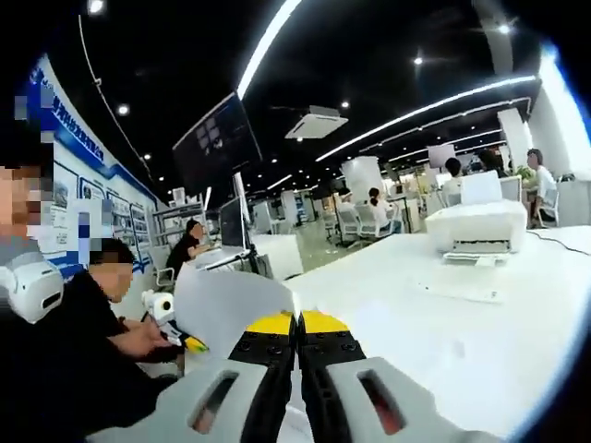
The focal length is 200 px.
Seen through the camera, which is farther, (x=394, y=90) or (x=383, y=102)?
(x=383, y=102)

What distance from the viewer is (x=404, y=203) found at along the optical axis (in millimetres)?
3252

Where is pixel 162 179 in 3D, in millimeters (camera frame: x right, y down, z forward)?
(-3482, -1163, 4069)

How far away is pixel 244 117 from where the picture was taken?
0.703 metres

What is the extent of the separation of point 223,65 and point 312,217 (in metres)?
4.226

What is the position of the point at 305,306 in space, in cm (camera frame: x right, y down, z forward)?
(2.4, 23.3, 51.4)

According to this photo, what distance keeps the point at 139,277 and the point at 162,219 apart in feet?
9.328

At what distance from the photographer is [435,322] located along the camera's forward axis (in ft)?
0.897

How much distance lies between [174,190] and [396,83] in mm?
5398

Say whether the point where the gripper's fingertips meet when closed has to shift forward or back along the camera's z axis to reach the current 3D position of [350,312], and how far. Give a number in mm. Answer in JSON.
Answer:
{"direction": "forward", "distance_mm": 299}

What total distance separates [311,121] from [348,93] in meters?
0.826

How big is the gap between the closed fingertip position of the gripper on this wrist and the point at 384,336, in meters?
0.282

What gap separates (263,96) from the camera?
2433 millimetres

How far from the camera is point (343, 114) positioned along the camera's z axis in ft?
10.940

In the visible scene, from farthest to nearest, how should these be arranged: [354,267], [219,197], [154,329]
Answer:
[219,197], [354,267], [154,329]

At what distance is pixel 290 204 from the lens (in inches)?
202.98

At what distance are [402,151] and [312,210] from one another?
3.635 m

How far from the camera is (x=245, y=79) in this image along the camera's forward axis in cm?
161.0

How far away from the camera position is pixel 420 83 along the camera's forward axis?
2195mm

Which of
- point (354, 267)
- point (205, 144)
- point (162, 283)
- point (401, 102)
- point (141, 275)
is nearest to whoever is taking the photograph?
point (354, 267)

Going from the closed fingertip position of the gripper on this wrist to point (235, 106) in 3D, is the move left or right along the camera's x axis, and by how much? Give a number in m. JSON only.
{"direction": "left", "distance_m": 0.274}

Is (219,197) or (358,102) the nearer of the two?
(358,102)

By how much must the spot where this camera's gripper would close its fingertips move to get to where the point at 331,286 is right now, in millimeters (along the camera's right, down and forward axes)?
(106, 151, 488)

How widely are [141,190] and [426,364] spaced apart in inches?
195.24

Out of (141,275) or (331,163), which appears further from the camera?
(331,163)

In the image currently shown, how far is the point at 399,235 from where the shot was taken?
1023 mm

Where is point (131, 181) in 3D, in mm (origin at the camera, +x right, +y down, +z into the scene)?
(-3203, -837, 2695)
